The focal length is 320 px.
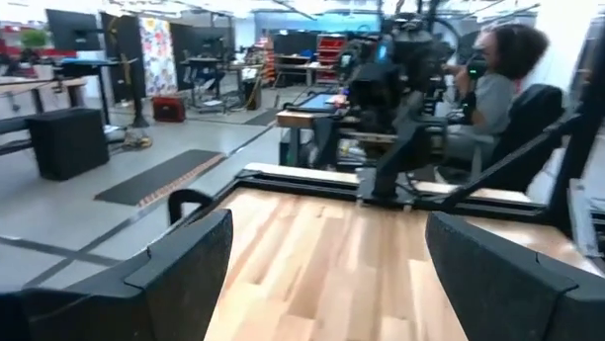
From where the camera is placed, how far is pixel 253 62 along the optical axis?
537.9 centimetres

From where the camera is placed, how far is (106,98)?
3.931 metres

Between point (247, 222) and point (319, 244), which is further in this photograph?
point (247, 222)

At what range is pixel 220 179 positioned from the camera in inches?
117.04

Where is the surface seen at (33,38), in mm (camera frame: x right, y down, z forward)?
(-2647, -1302, 3155)

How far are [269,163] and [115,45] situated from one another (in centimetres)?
247.1

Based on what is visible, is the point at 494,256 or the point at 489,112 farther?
the point at 489,112

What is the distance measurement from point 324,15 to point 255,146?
2562mm

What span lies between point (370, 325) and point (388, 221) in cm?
28.6

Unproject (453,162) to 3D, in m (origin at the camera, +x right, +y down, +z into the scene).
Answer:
(0.845, -0.044, 1.774)

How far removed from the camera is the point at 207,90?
5610 mm

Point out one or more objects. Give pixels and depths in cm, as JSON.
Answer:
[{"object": "person", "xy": [503, 79], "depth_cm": 166.7}]

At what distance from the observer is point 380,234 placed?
0.620 meters

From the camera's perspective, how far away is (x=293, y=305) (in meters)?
0.441

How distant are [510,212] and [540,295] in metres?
0.745

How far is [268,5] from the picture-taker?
16.640 feet

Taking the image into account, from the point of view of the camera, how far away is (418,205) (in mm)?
713

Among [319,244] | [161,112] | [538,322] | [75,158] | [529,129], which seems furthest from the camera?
[161,112]
